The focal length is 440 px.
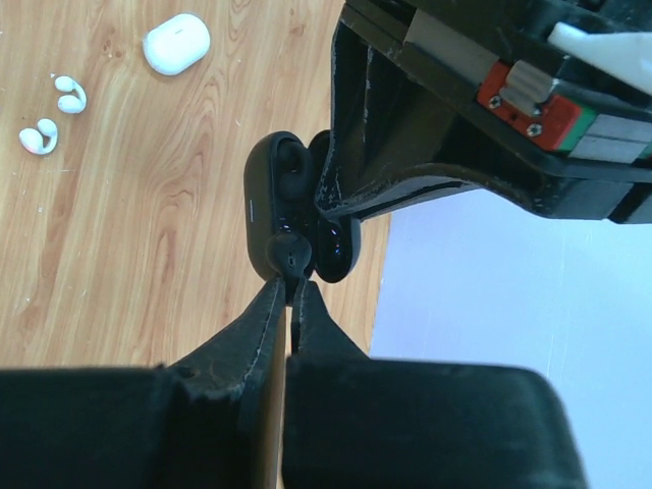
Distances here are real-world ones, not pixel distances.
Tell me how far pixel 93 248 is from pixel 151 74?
16.2 cm

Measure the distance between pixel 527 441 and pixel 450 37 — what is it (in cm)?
8.0

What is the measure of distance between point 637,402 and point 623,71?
48.3 centimetres

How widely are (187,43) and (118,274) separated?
0.698ft

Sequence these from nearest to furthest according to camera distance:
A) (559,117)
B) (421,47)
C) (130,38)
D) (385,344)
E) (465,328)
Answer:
(559,117) < (421,47) < (130,38) < (465,328) < (385,344)

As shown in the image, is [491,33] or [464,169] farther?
[464,169]

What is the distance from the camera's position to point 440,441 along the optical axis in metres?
0.031

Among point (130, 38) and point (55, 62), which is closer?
point (55, 62)

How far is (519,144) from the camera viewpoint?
0.253 feet

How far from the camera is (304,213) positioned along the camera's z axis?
0.184m

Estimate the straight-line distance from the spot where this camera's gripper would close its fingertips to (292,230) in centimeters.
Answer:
3.8

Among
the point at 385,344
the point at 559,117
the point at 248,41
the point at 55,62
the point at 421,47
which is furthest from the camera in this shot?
the point at 385,344

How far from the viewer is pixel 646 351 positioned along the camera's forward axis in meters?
0.437

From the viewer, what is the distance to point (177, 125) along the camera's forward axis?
40.3 cm

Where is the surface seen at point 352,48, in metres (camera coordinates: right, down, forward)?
(0.009, -0.066, 0.146)

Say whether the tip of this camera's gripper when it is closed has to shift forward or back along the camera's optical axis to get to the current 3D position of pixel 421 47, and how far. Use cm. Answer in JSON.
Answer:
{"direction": "back", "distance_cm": 5.1}

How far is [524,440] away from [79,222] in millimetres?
381

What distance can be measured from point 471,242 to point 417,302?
0.107 metres

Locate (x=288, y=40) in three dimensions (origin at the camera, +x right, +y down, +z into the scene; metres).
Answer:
(-0.043, -0.234, 0.497)

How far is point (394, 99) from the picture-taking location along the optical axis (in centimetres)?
14.0

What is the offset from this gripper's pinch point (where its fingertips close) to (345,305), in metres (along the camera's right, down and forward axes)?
(0.040, 0.065, 0.446)

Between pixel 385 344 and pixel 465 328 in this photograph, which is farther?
pixel 385 344

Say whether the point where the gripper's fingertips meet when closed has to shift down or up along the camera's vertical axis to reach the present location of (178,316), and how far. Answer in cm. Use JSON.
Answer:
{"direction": "down", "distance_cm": 5.2}

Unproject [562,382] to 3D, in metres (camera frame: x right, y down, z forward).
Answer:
(0.251, 0.147, 0.477)

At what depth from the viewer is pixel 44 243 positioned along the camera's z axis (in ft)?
1.071

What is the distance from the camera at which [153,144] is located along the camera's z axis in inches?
15.24

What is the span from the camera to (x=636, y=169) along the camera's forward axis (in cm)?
8.3
